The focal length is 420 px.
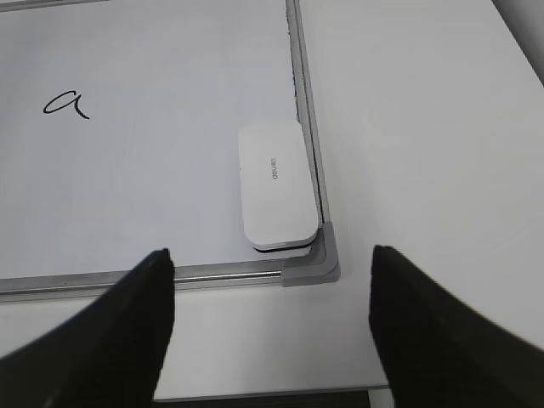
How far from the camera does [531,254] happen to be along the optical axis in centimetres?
33.3

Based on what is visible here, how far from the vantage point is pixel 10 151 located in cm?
43.5

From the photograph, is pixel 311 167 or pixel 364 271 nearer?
pixel 364 271

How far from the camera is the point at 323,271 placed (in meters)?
0.324

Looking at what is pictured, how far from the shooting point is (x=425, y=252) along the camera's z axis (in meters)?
0.341

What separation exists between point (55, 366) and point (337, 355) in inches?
10.49

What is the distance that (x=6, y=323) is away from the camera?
33.6 centimetres

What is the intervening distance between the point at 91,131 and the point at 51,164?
52mm

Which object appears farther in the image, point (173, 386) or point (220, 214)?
point (220, 214)

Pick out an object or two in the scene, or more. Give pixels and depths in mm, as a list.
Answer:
- eraser (274, 184): 350 mm

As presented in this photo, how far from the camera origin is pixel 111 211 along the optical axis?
1.257ft

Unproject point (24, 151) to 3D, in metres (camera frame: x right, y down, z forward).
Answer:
(-0.257, -0.038, 0.434)

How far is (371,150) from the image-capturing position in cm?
40.3

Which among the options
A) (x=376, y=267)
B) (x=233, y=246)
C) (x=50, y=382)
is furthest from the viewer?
(x=233, y=246)

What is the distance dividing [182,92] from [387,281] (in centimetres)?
40.6

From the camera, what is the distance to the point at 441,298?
3.55 inches

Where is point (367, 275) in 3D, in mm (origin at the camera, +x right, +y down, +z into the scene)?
(75, 70, 334)

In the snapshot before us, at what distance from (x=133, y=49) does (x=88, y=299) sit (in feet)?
1.030
